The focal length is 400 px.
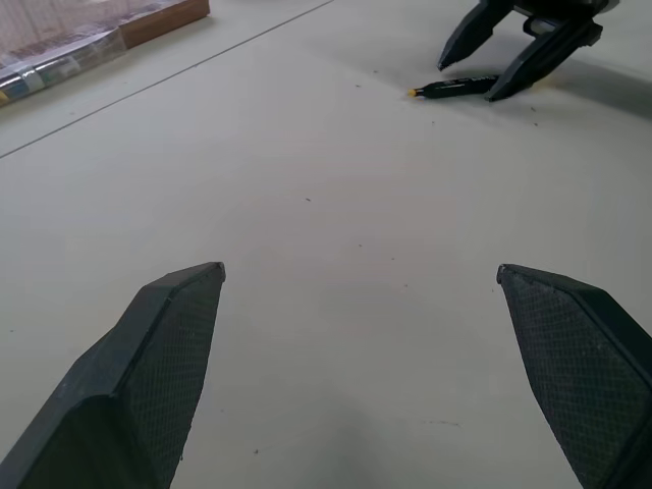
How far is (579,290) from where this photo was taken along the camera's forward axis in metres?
0.07

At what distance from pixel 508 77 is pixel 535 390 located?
0.24m

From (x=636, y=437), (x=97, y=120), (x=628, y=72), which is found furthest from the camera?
(x=628, y=72)

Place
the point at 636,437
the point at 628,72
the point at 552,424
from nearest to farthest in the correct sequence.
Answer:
the point at 636,437, the point at 552,424, the point at 628,72

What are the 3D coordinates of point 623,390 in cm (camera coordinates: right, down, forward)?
(4.5, 2.2, 6.0)

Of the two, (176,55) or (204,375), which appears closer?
(204,375)

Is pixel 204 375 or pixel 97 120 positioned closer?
pixel 204 375

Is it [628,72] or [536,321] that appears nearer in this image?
[536,321]

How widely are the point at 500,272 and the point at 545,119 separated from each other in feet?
0.69

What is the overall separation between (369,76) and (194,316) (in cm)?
25.1

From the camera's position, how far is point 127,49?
295mm

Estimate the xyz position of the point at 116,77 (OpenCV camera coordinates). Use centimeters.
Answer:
(-14.1, -11.2, 26.9)

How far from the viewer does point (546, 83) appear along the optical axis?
0.29 meters

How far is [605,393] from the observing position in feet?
0.21

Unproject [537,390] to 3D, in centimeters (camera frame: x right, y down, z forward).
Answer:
(4.5, 3.2, 8.6)

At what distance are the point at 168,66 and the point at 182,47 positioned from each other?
29 millimetres

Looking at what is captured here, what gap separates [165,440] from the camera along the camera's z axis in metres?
0.07

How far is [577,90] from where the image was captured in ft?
0.94

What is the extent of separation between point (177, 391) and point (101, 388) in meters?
0.02

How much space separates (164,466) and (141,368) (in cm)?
2.0

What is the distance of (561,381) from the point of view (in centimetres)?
7.6

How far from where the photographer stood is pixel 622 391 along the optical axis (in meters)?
0.06

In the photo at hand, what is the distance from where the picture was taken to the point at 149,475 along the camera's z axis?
0.06m
